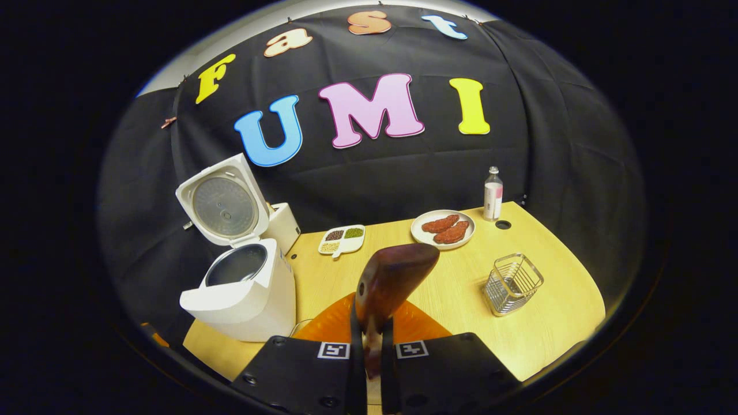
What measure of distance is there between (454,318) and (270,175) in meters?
0.82

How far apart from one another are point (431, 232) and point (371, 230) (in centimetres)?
22.1

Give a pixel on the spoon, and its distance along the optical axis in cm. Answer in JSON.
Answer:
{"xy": [397, 273], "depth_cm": 7.0}

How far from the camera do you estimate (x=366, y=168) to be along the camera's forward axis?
2.298 ft

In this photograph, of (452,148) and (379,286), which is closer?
(379,286)

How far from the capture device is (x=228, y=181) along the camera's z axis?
33.1 cm

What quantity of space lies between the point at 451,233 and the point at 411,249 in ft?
1.65

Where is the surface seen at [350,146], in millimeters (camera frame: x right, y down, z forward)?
(-72, -284, 658)

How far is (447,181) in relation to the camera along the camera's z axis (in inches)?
28.94

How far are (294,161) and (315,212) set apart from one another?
26.7 cm

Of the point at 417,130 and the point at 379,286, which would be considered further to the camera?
the point at 417,130

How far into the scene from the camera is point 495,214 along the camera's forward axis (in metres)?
0.52

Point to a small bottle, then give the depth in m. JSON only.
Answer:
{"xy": [493, 200], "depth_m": 0.501}

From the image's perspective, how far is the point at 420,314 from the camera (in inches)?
3.74

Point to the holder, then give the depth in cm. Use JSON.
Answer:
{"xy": [512, 283], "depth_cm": 27.6}

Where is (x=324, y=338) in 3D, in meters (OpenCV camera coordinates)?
(-0.023, 0.071, 0.070)

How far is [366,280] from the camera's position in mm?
79

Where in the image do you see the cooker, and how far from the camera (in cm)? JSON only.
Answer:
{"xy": [242, 294], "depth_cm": 21.0}

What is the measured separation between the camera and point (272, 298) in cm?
26.0

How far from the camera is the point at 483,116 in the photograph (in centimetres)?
59.7

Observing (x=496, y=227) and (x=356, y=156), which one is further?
(x=356, y=156)

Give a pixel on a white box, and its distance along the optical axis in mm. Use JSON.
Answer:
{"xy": [283, 225], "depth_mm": 617}
